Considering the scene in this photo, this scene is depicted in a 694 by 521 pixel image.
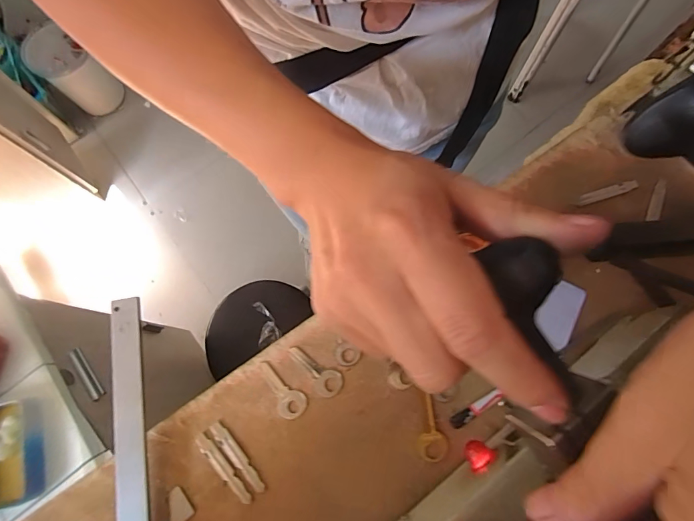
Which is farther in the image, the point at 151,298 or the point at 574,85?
the point at 574,85

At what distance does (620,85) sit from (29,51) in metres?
1.55

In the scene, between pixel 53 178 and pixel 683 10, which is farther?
pixel 683 10

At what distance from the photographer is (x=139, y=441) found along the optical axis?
232 millimetres

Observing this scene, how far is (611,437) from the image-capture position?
0.10 meters

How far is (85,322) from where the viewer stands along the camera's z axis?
2.096 feet

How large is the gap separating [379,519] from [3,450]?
1.333 ft

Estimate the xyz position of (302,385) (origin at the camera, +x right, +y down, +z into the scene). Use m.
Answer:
(-0.030, 0.083, 0.256)

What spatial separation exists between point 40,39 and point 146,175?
0.52m

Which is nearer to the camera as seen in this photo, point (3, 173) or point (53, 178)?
point (3, 173)

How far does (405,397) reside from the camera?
25.4cm

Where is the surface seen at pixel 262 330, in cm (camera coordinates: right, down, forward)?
(-19.6, 16.2, 88.3)

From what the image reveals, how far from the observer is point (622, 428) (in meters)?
0.10

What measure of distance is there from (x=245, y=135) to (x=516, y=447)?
217mm

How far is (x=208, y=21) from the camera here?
0.19 m

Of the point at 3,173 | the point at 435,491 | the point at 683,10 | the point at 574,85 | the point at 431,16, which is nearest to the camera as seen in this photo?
the point at 435,491

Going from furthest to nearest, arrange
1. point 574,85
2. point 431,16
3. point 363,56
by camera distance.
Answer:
point 574,85 → point 363,56 → point 431,16

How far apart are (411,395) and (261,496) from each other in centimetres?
11.3

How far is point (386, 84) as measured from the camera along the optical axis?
0.994 ft

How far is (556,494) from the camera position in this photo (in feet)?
0.39

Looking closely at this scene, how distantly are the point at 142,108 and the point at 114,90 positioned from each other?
104 mm

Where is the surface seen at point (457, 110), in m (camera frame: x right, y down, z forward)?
(0.100, -0.137, 0.352)

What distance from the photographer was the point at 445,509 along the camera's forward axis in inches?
8.11
